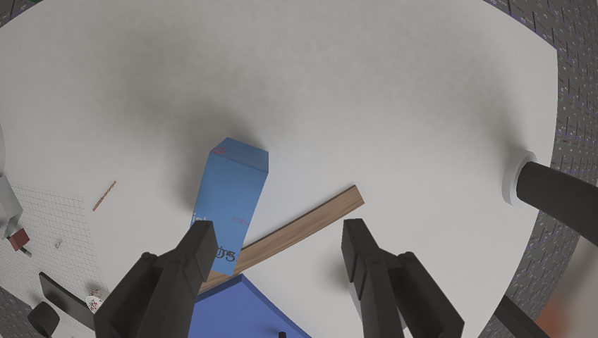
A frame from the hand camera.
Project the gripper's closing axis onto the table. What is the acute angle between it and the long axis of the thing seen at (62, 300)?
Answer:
28°.
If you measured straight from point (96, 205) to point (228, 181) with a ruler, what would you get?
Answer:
194mm.
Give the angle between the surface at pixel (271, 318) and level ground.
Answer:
0°.
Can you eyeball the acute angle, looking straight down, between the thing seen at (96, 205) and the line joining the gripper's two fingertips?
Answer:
36°.
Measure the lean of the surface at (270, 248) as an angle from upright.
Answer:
90°.
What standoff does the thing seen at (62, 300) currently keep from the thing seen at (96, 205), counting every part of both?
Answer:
198mm.
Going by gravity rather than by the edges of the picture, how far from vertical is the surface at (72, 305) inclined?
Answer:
90°.
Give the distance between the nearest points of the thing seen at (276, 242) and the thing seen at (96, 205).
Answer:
126mm.
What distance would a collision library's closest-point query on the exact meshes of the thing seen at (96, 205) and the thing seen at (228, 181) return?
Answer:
104mm.
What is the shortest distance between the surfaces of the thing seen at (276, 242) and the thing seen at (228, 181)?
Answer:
17mm.
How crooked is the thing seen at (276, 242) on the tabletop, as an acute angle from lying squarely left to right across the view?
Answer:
30°.
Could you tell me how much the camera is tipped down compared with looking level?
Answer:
73°.
